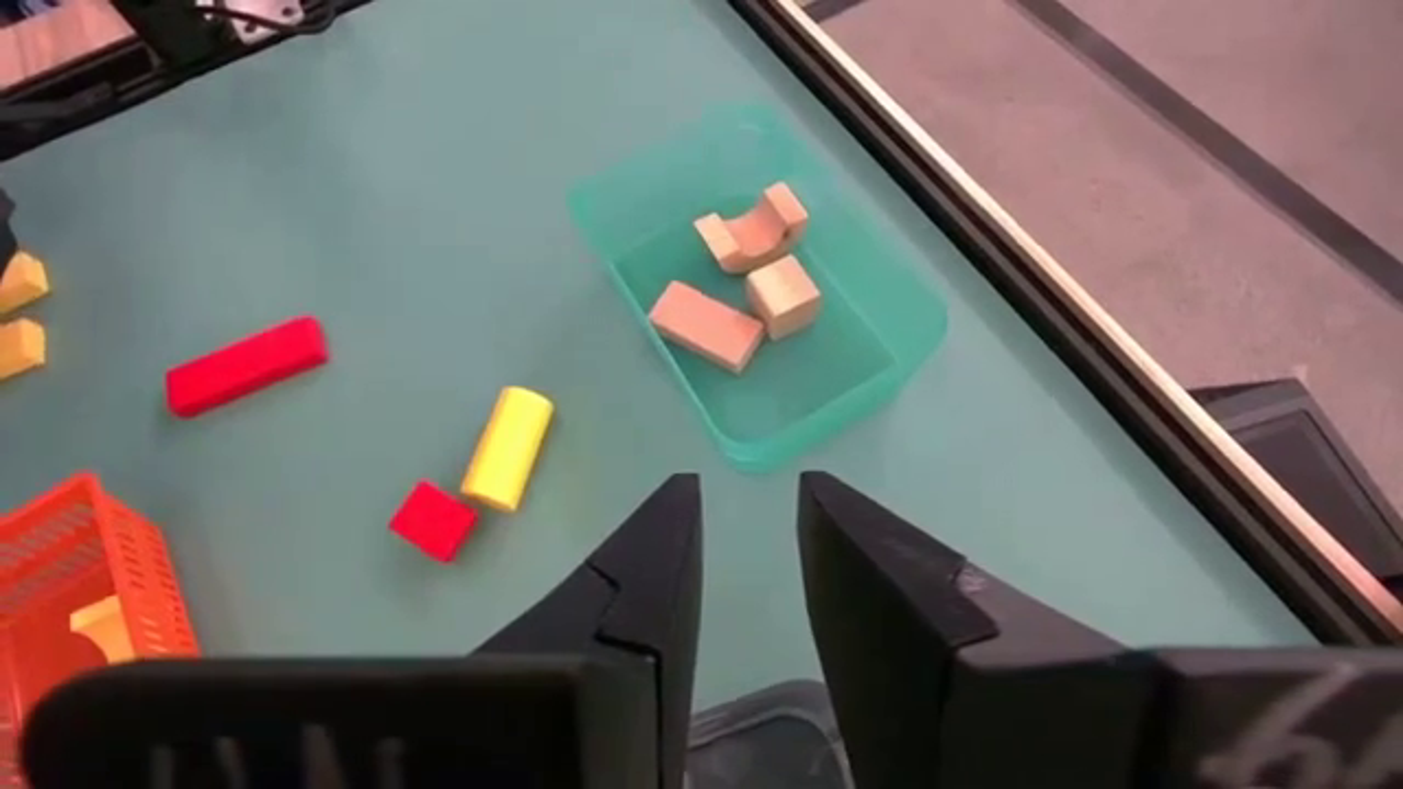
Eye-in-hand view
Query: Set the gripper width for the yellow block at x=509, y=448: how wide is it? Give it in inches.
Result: roughly 1.2in
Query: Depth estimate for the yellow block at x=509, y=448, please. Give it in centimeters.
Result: It's about 37.1cm away.
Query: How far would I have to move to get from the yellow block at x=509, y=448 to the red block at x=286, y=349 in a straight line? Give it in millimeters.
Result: I get 168mm.
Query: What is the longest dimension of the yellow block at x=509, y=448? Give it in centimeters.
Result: Looks like 6.3cm.
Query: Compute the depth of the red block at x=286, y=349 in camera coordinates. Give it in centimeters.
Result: The red block at x=286, y=349 sits about 42.5cm away.
